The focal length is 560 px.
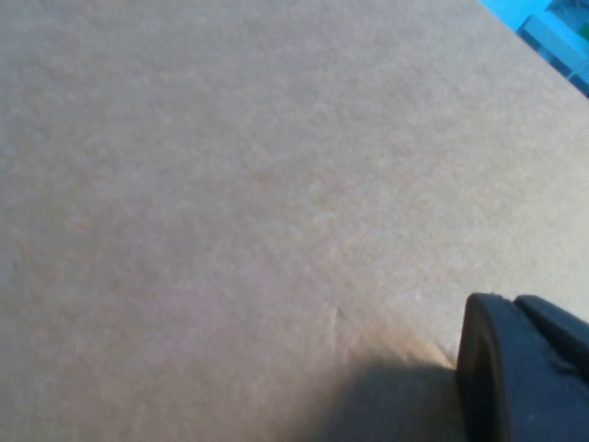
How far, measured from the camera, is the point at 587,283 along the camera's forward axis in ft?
0.464

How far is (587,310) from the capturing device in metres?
0.136

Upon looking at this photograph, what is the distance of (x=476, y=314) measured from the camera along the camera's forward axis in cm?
10.6

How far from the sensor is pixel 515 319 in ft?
0.333

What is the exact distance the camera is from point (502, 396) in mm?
70

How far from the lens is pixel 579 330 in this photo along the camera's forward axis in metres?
0.096

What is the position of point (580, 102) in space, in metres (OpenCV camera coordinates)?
(0.097, -0.042, 0.188)

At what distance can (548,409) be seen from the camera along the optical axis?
0.065m

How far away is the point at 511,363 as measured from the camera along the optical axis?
0.268ft

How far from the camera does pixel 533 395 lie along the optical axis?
0.070 meters

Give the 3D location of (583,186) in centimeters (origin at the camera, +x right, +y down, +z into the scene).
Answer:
(8.5, -1.2, 16.3)
